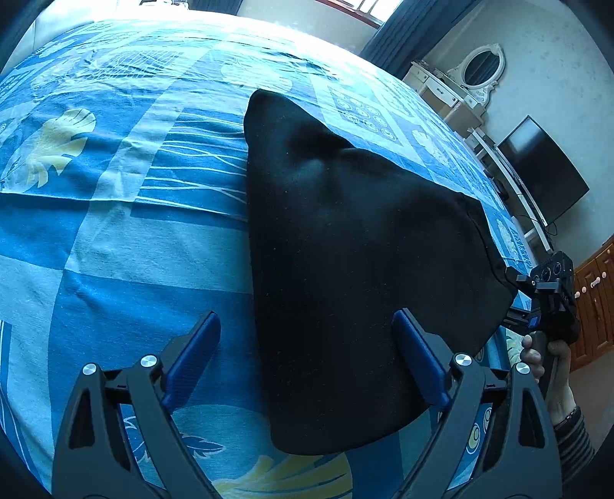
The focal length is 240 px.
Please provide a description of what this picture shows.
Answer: A piece of black fabric lies on a bed with a blue patterned covering, with a gripper in the foreground, a hand holding another gripping device at the right, and a television and a white mirror in the background.
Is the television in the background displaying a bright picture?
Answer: No, its screen is dark.
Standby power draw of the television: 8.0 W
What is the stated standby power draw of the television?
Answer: The stated standby power draw of the television is 8.0 W.
Say the depth of the bedsheet at pixel (134, 238).
Answer: 0.120 meters.
Next: the spot at pixel (284, 146) or the spot at pixel (121, 340), which is closer to the camera?
Answer: The spot at pixel (121, 340).
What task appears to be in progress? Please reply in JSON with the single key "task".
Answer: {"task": "handling or folding a piece of black fabric on a bed"}
What depth would a depth sensor at the camera report for the spot at pixel (421, 303)?
Answer: 0.150 meters.
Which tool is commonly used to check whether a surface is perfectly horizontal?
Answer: A spirit level
